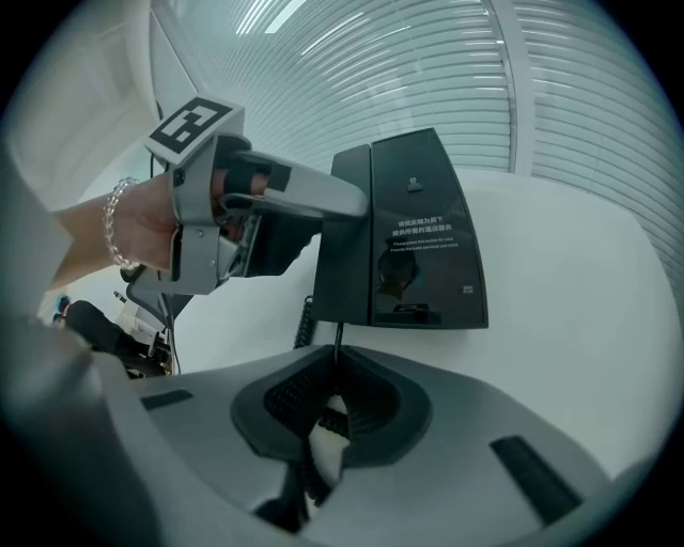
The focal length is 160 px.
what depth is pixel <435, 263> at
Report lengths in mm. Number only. 94
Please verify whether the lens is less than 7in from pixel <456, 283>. Yes
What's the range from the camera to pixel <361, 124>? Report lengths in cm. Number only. 32.2
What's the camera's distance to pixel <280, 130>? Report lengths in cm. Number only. 45.8
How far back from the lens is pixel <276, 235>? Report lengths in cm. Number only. 14.5
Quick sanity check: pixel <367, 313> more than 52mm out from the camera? Yes
